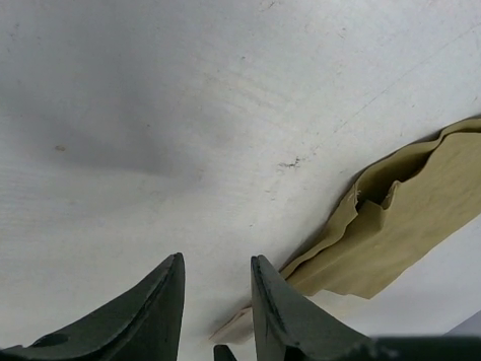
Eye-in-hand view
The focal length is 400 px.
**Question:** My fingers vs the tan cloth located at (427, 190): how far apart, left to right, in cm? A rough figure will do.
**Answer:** Right 13cm.

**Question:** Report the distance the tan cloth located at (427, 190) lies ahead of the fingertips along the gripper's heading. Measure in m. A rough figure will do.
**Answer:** 0.10m.

